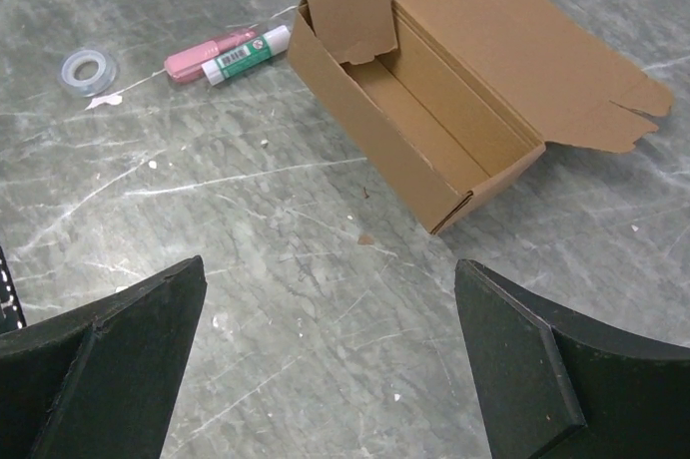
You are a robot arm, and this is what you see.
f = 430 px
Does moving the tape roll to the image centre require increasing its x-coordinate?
Yes
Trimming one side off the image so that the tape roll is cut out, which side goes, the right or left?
Left
